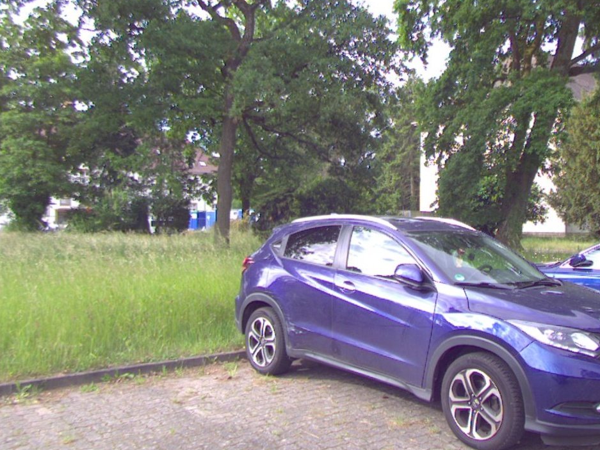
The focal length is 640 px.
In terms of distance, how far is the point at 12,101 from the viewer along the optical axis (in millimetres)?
44146

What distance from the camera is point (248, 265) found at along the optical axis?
6.75 meters

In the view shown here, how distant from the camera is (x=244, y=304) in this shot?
6722 mm

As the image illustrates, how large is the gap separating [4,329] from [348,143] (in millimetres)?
23151

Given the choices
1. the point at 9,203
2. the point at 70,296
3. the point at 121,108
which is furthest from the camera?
the point at 9,203

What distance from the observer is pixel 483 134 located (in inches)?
939

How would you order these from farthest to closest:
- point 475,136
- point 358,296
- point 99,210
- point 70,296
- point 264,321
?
point 99,210 → point 475,136 → point 70,296 → point 264,321 → point 358,296

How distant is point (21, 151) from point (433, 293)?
140 ft

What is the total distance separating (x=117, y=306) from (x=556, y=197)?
41.9 meters

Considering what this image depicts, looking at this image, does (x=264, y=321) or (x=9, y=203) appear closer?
(x=264, y=321)

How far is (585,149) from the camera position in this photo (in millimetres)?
42562

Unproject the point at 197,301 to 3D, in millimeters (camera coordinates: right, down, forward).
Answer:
(-1246, 907, 7842)

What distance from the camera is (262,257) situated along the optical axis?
21.7 ft

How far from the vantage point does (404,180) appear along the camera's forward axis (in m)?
69.3

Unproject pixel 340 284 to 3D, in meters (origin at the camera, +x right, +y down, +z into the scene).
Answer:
(0.36, 0.50, 5.54)

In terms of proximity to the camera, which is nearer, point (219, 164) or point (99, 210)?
point (219, 164)

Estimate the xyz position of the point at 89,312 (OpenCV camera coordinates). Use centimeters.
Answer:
(-229, 92, 706)

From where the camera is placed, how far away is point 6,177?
141ft

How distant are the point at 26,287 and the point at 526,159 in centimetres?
2257

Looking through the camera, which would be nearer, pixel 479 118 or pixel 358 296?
pixel 358 296

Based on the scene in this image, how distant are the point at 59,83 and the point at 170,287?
1618 inches

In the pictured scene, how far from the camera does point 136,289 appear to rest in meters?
7.67

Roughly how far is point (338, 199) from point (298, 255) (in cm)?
2503
